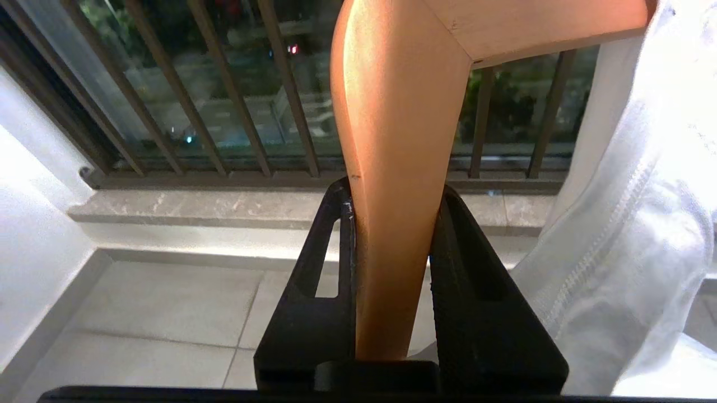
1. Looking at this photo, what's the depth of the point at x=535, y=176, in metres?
I'd say 0.852 metres.
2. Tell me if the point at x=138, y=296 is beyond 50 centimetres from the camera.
yes
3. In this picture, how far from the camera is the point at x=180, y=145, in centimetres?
Depth: 95.1 centimetres.
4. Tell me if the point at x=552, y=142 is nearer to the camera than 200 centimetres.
yes
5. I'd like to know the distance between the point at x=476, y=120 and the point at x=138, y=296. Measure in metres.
Best guess: 1.122 metres.
